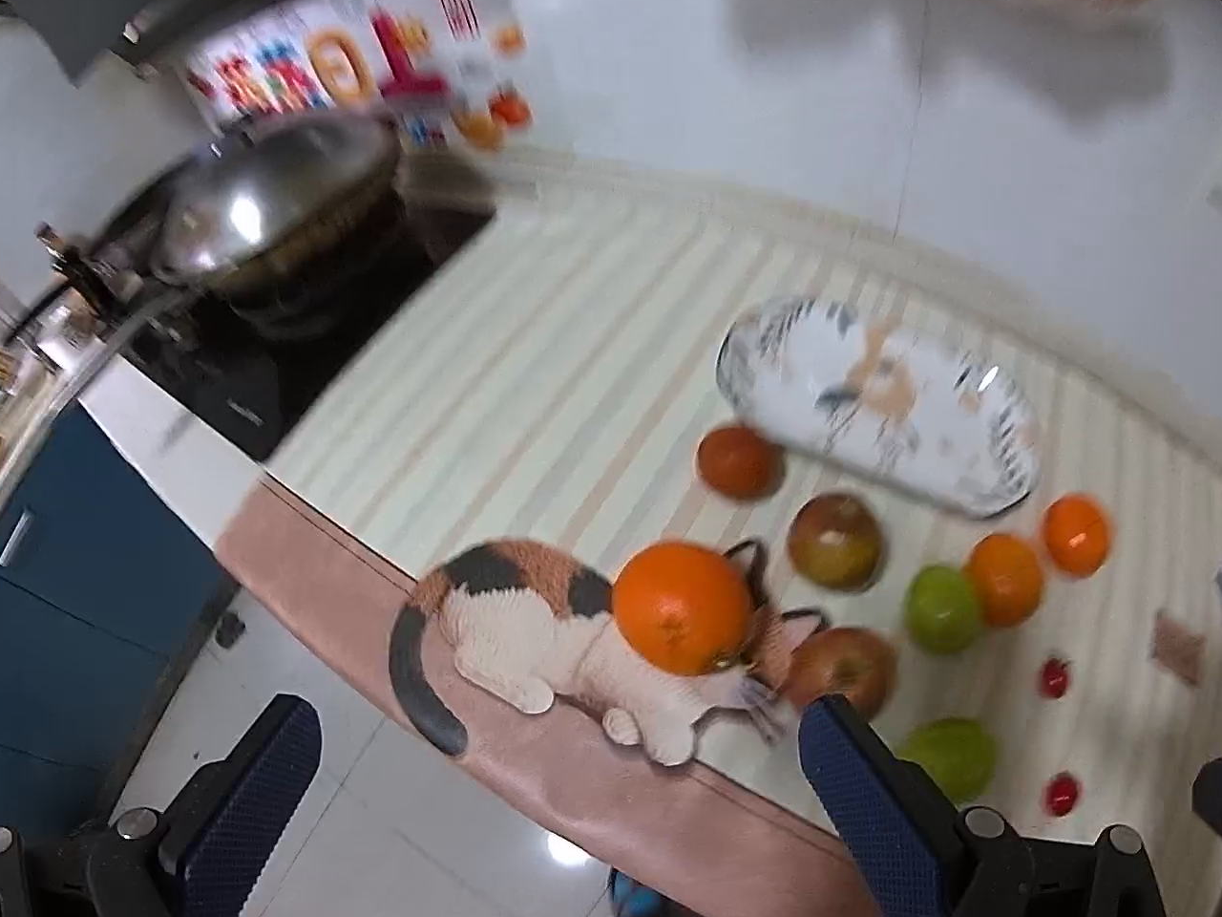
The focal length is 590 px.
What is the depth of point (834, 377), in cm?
42.1
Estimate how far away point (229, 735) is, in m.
1.25
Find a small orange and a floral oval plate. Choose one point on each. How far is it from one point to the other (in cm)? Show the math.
Small orange: pixel (735, 462), depth ≈ 37.1 cm
Floral oval plate: pixel (921, 415), depth ≈ 39.1 cm
Gap across the image ≈ 17.6 cm
Depth gap = 39.1 − 37.1 = 2.0 cm
Distance = √(gap across the image² + depth gap²) = √(17.6² + 2.0²) = 17.7 cm
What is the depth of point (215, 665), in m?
1.35
